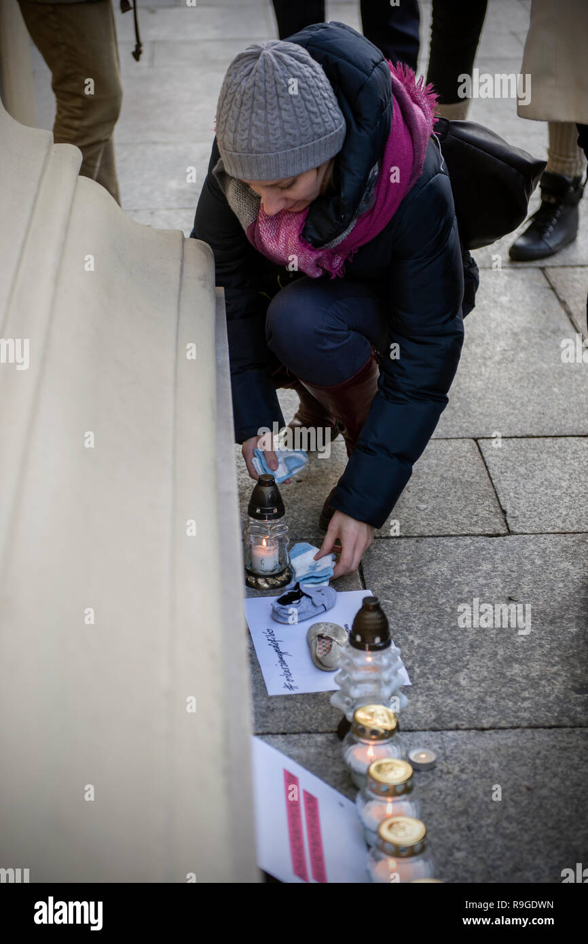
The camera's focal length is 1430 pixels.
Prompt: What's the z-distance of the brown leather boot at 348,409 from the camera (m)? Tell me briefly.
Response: About 2.80m from the camera.

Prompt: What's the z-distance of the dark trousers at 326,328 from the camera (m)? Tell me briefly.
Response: About 2.63m from the camera.

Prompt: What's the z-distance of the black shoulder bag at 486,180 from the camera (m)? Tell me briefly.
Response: About 2.60m from the camera.

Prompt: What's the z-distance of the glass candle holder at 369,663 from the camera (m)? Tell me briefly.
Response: About 2.29m from the camera.

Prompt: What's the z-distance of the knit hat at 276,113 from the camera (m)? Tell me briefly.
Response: About 2.15m from the camera.

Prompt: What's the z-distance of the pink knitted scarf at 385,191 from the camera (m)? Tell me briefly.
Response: About 2.37m from the camera.

